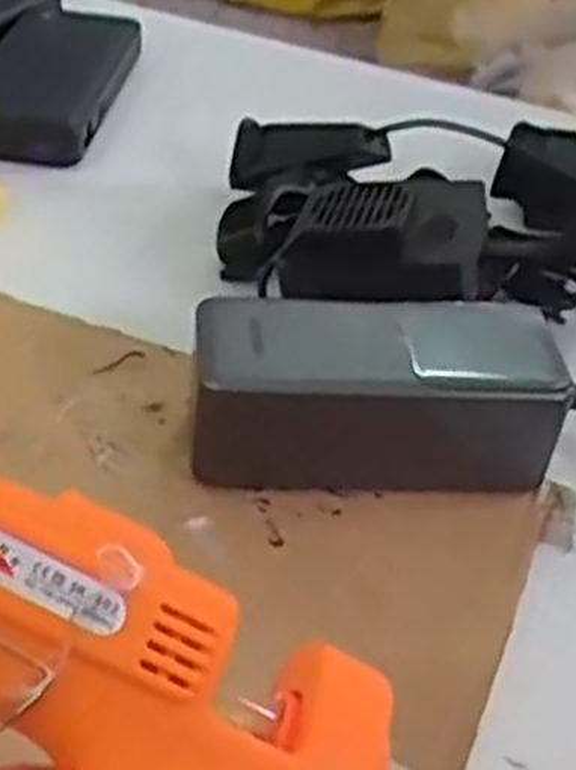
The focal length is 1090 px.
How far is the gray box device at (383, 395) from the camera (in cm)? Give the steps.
Endpoints: (196, 391), (572, 400)
Real span: about 13.7 cm
Apparent span = sqrt((572 - 196)^2 + (400 - 391)^2) = 376 px
Distance = focal length * real span / apparent span = 1090 * 13.7 / 376 = 39.7 cm
